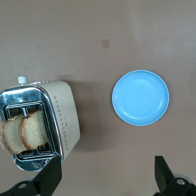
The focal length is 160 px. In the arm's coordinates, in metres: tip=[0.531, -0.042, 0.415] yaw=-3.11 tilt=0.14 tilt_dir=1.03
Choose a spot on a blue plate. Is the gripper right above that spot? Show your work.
Blue plate: at (141, 97)
Spot straight below the gripper: (124, 93)
Offset right in the image ~ 0.059 m
Offset up in the image ~ -0.012 m
Image right, in the arm's axes = (cos(yaw), sin(yaw)) = (cos(-3.11), sin(-3.11)) = (-1.000, -0.032)
Image up, in the arm's axes = (-sin(yaw), cos(yaw)) = (0.032, -1.000)
Move = offset right * image right + offset up * image up = 0.059 * (-1.000, -0.032) + (-0.012) * (0.032, -1.000) = (-0.059, 0.010) m
Goal = tip + move = (0.531, -0.042) + (-0.059, 0.010) = (0.472, -0.032) m
Distance to move = sqrt((-0.059)**2 + 0.010**2) = 0.060 m
Lined up (within 0.02 m)? 0.060 >= 0.02, so no
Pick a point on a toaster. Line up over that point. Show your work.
Toaster: at (62, 119)
Spot straight below the gripper: (124, 93)
Offset right in the image ~ -0.178 m
Offset up in the image ~ -0.051 m
Image right, in the arm's axes = (cos(yaw), sin(yaw)) = (cos(-3.11), sin(-3.11)) = (-1.000, -0.032)
Image up, in the arm's axes = (-sin(yaw), cos(yaw)) = (0.032, -1.000)
Move = offset right * image right + offset up * image up = -0.178 * (-1.000, -0.032) + (-0.051) * (0.032, -1.000) = (0.176, 0.057) m
Goal = tip + move = (0.531, -0.042) + (0.176, 0.057) = (0.707, 0.015) m
Distance to move = sqrt(0.176**2 + 0.057**2) = 0.185 m
Lined up to begin with (within 0.02 m)? 0.185 >= 0.02, so no
